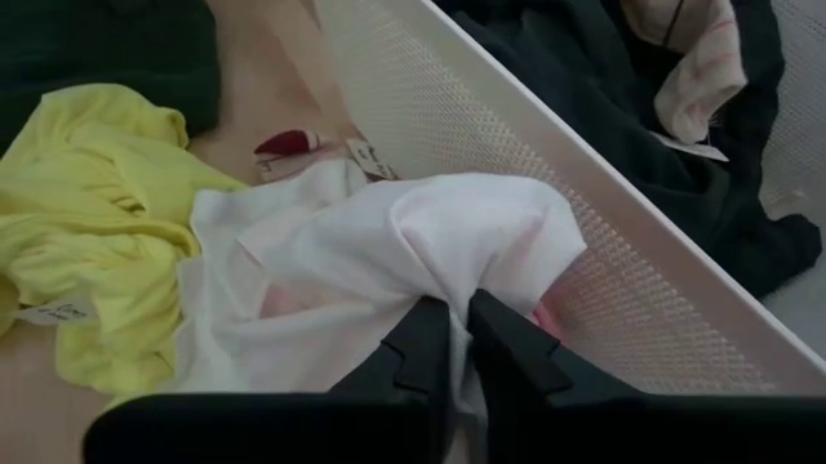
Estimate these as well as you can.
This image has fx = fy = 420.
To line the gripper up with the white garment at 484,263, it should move 0.7 centimetres right and 1.2 centimetres up.
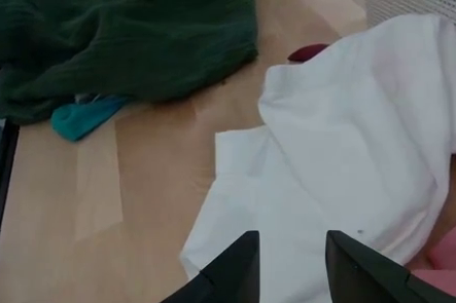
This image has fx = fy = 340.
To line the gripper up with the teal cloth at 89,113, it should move 19.7 centimetres left and 0.3 centimetres up.
